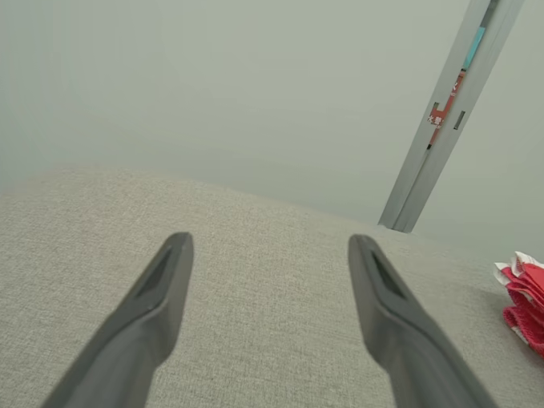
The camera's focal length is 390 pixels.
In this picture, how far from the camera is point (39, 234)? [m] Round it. About 0.33 m.
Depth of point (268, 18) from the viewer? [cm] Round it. About 69 cm.
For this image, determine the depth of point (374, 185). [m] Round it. About 0.80 m.
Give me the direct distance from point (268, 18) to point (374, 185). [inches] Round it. About 15 in.
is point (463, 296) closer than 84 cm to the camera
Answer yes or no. Yes.
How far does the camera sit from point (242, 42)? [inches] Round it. About 28 in.
